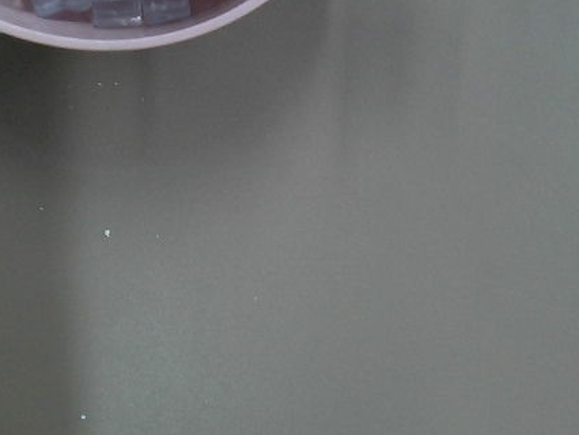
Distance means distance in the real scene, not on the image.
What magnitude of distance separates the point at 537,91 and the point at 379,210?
10.2 centimetres

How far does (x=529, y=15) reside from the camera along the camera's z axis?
33.1 centimetres

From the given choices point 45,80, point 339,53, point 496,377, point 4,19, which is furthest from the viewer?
point 496,377

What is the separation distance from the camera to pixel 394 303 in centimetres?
34.2

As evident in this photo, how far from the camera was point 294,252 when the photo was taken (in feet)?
1.08

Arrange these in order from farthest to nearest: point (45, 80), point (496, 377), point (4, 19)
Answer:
point (496, 377) > point (45, 80) > point (4, 19)

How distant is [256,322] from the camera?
0.33m

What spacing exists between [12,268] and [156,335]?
8.1cm

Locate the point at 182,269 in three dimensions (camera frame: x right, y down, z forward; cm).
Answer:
(-5.5, 2.7, 32.1)

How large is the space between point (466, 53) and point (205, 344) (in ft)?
0.66

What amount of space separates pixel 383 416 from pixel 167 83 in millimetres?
212

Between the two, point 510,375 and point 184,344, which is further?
point 510,375

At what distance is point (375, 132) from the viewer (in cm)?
32.7

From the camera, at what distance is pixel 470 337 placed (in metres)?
0.35

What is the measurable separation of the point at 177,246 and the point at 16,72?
0.381ft

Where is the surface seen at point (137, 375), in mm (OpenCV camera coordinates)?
(-80, 83, 326)

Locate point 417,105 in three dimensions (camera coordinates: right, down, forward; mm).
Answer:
(65, -57, 329)

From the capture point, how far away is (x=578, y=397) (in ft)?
1.20

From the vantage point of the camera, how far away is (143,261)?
0.32 meters

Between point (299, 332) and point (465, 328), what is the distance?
0.297ft

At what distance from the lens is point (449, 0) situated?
1.061 feet

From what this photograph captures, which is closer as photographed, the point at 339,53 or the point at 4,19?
the point at 4,19

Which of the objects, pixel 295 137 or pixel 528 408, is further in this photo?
pixel 528 408
